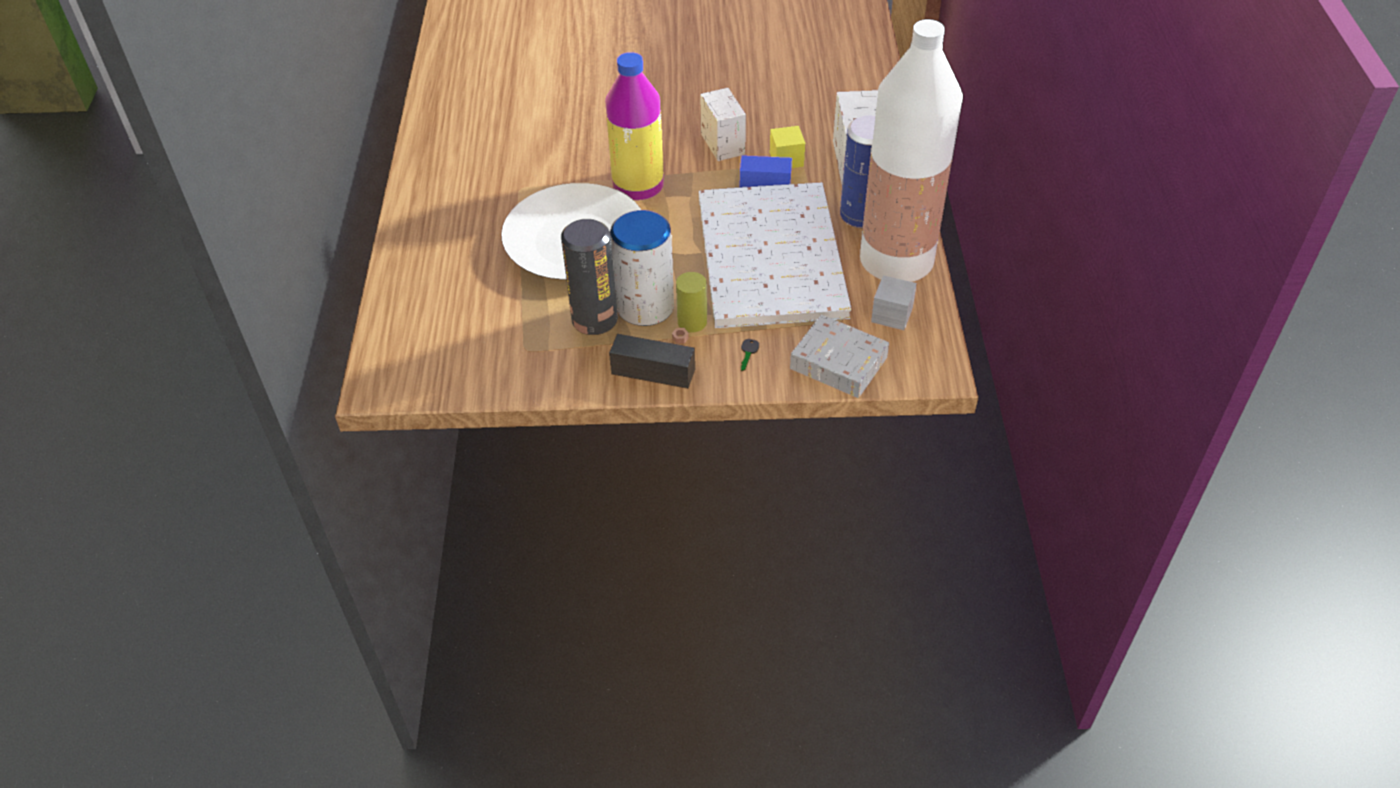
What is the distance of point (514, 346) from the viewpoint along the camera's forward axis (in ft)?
4.60

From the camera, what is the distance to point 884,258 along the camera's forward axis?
1.44 m

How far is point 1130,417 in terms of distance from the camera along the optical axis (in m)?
1.65

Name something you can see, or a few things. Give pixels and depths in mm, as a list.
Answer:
- block [652, 361]: 1336 mm

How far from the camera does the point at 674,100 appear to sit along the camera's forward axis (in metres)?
1.70

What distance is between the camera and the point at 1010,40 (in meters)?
2.20

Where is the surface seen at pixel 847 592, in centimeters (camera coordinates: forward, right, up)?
(209.0, 24.7, -33.3)

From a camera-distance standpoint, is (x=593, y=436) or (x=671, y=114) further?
(x=593, y=436)

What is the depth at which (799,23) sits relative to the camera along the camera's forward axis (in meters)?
1.82

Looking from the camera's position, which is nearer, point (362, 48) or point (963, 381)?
point (963, 381)

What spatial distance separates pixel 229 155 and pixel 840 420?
1369 mm

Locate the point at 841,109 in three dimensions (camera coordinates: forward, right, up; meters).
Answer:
(1.556, 0.177, 0.355)

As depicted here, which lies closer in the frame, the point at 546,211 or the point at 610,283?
the point at 610,283

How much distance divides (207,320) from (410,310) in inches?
50.63

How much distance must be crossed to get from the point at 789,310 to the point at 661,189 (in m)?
0.28

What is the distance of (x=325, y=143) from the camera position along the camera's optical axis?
5.018 ft

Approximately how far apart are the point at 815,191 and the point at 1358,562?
1248 millimetres

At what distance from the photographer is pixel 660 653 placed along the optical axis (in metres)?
2.02
